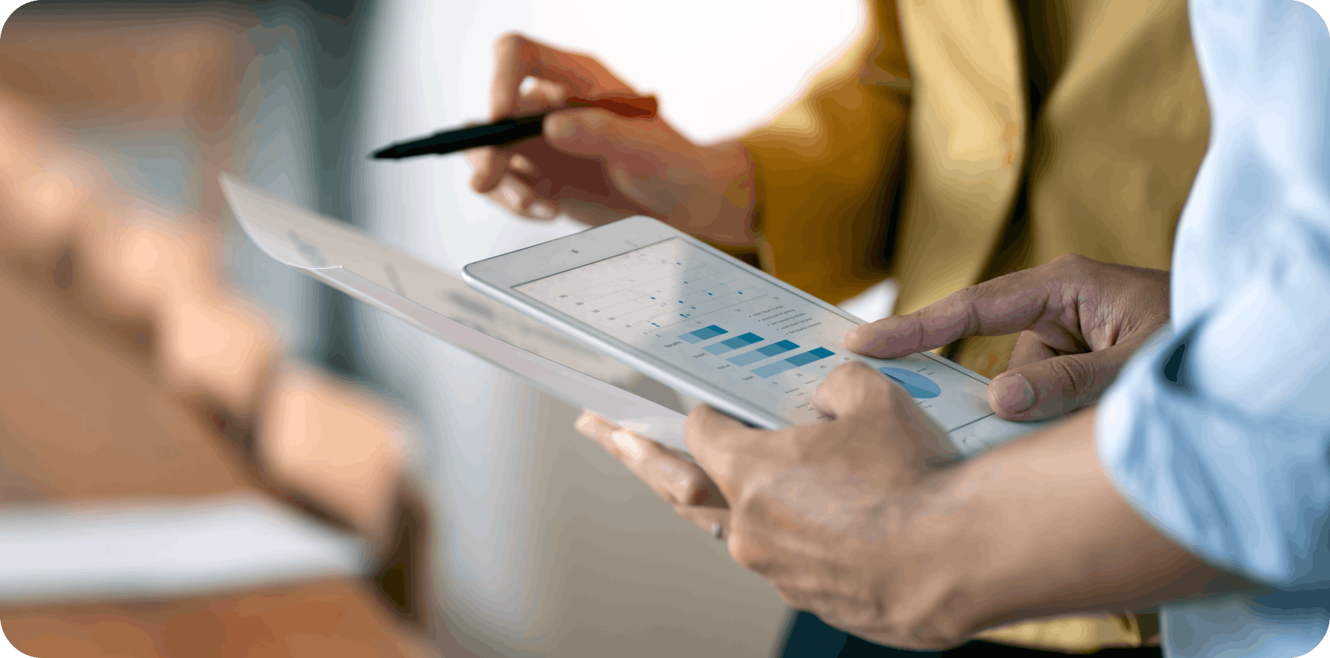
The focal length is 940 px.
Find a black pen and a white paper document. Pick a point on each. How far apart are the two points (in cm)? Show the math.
Black pen: pixel (513, 128), depth ≈ 44.9 cm
White paper document: pixel (445, 310), depth ≈ 34.8 cm
Offset in the image plane ≈ 8.9 cm
Depth offset = 44.9 - 34.8 = 10.1 cm
Distance = √(offset in the image plane² + depth offset²) = √(8.9² + 10.1²) = 13.5 cm
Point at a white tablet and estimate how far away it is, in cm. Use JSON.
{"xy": [716, 329], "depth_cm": 34.4}
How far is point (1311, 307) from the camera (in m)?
0.21
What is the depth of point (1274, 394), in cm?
21.1
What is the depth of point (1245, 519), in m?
0.21
